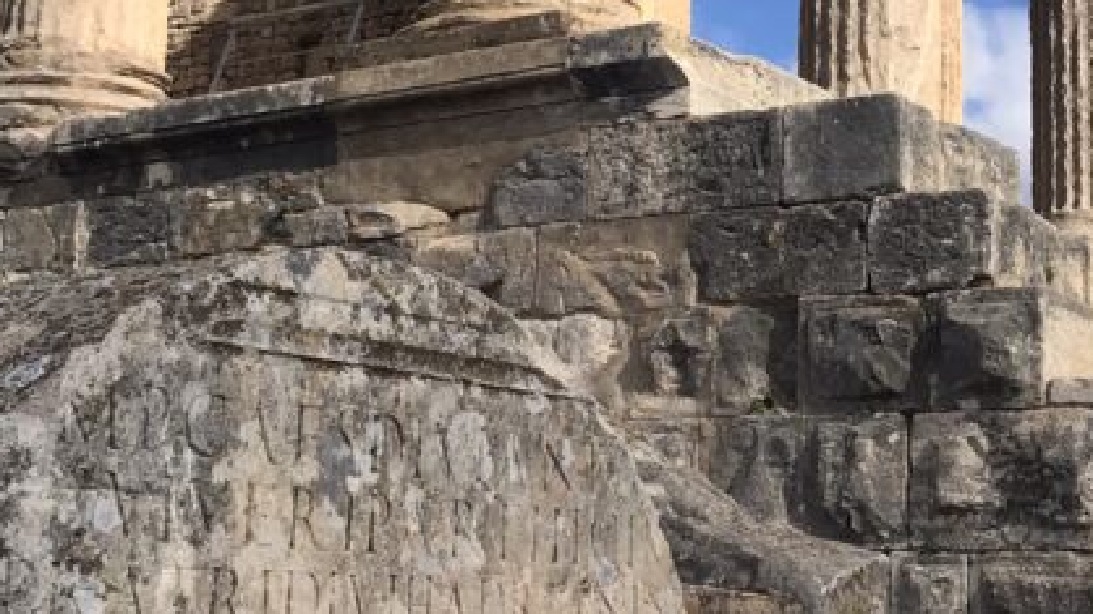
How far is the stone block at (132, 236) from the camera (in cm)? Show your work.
Edge pixels: (79, 231), (173, 231)
True span ≈ 37.5 cm
Span in the image = 173 - 79 = 94 px
Focal length ≈ 2160 px
Depth = focal length · true span / span in the image = 2160 · 37.5 / 94 = 861.7 cm
